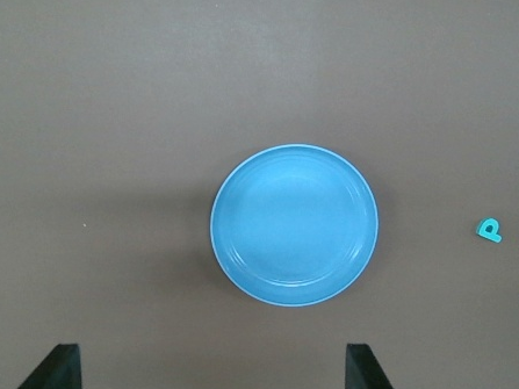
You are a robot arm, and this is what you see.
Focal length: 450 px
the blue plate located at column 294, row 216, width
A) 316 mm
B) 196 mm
B

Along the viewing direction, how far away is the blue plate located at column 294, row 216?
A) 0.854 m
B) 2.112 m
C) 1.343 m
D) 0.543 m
D

